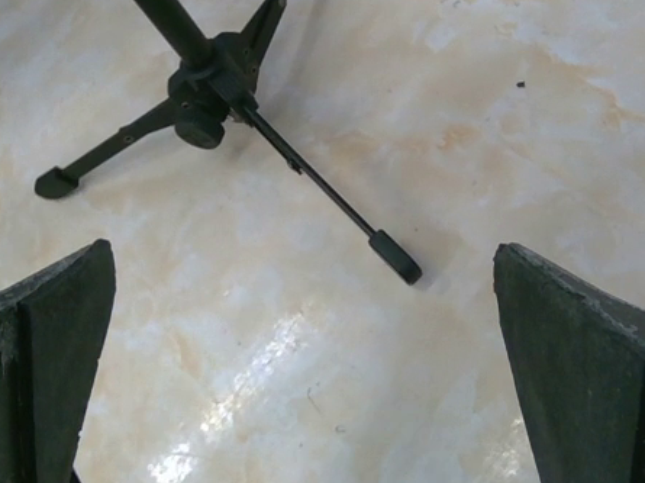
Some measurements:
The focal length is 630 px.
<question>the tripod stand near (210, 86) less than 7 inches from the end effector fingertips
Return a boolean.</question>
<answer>true</answer>
